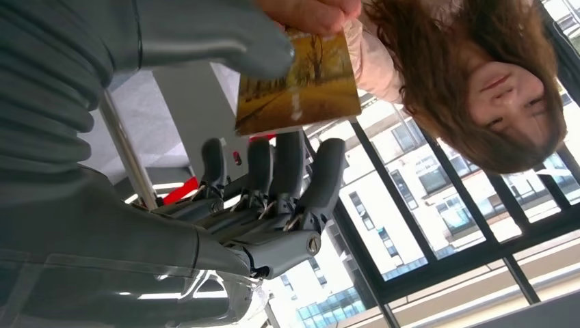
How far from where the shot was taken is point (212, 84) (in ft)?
3.359

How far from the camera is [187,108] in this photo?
3.340 ft

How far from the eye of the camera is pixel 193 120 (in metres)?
1.005

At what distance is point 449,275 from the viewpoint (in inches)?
122.21

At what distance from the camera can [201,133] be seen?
0.992 meters

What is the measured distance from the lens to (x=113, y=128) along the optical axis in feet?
4.373

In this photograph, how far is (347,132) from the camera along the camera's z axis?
148.83 inches

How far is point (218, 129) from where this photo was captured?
0.986m

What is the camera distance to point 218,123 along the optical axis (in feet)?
3.250
